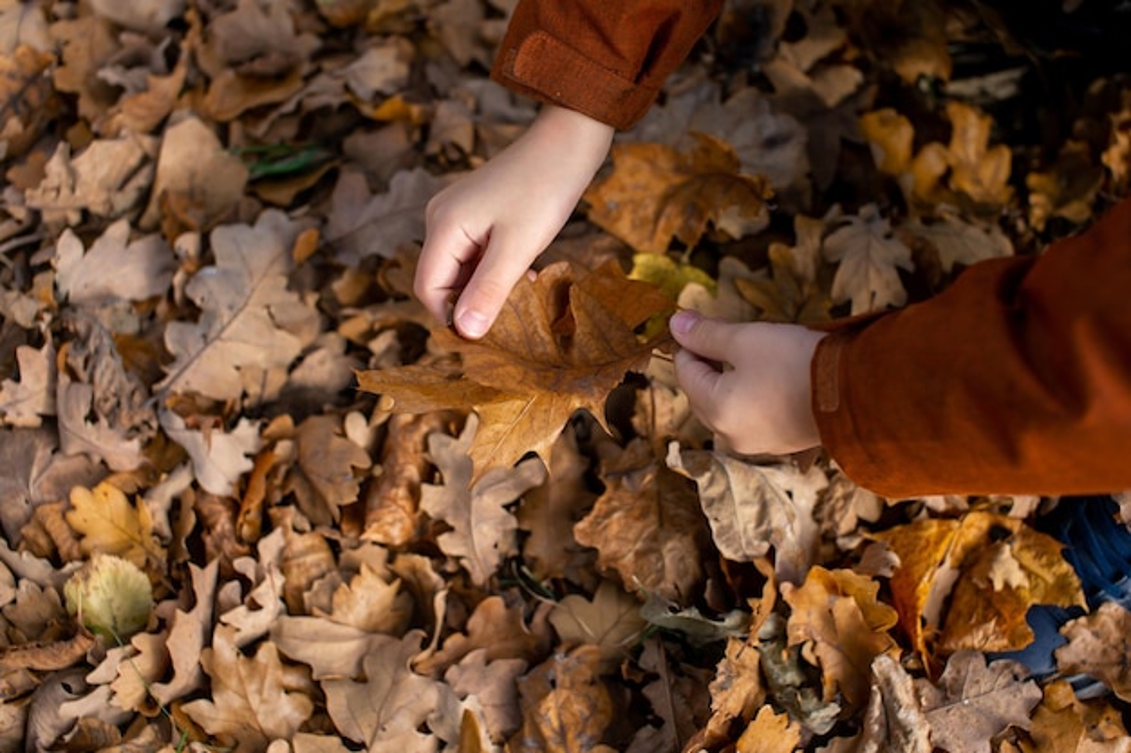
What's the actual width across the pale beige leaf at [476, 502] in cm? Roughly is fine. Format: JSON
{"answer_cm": 6}

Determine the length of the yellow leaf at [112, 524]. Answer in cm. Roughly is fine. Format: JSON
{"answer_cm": 6}

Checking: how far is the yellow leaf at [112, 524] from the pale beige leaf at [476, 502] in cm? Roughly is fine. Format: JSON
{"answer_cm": 18}

